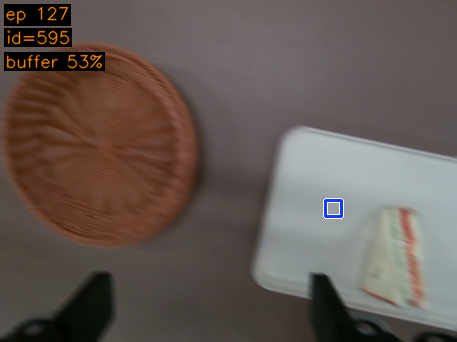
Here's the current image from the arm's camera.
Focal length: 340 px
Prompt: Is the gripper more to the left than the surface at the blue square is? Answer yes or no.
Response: Yes

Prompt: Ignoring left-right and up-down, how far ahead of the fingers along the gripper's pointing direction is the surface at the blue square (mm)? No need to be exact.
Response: 346

